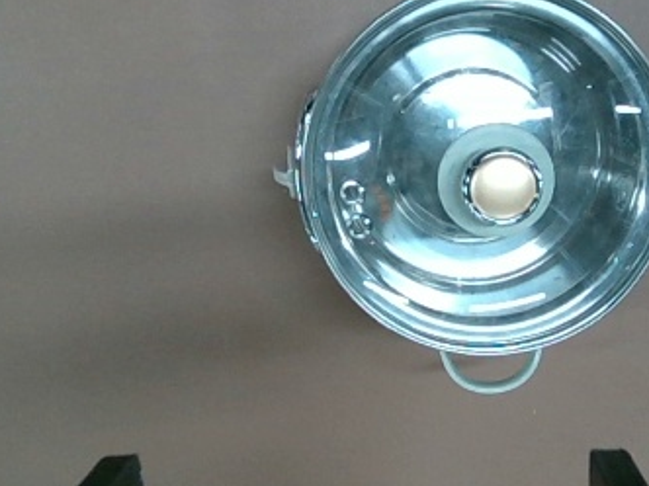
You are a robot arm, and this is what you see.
Q1. Say the depth of the spot at pixel (8, 2).
A1. 602 mm

Q2. At which pixel can you see the lidded pot, and how far away, in mm?
A2. (487, 184), 423 mm

Q3. Give the depth of the spot at pixel (507, 405) relative to the camera.
A3. 642 mm

